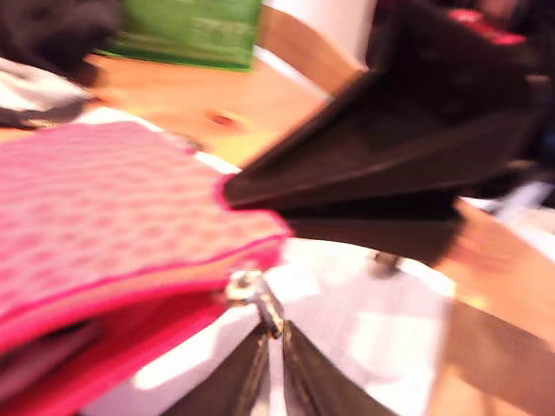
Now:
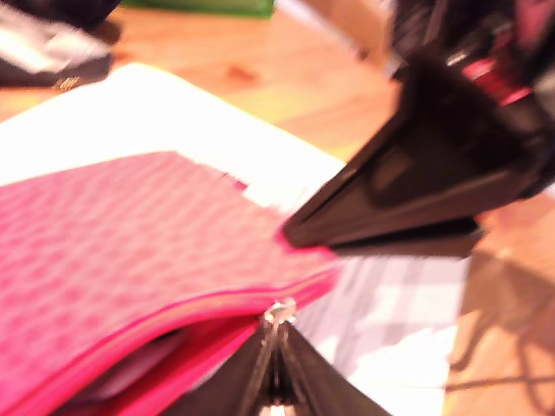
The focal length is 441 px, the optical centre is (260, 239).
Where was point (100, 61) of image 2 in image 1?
[74, 105]
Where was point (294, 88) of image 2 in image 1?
[271, 136]
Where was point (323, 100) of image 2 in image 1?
hidden
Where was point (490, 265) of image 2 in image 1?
[470, 312]
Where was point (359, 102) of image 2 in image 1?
hidden
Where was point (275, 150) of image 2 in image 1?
hidden
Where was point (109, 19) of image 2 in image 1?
[90, 64]
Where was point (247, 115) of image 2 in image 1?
[222, 160]
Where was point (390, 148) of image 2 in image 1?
moved
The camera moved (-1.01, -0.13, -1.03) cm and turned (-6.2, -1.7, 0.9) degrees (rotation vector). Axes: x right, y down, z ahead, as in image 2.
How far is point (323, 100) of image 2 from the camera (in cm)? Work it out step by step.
Match in image 1: hidden, so can't triangulate
Estimated depth ~ 40.4 cm
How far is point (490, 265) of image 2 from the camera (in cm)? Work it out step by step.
Match in image 1: (470, 312)
Lens distortion: small
Corrected for the turn = (470, 312) rotated by (6.2, 1.7, -0.9) degrees = (484, 261)
Disparity in x = 484 - 490 = -6 px, too small to triangulate
Estimated depth ~ 30.2 cm
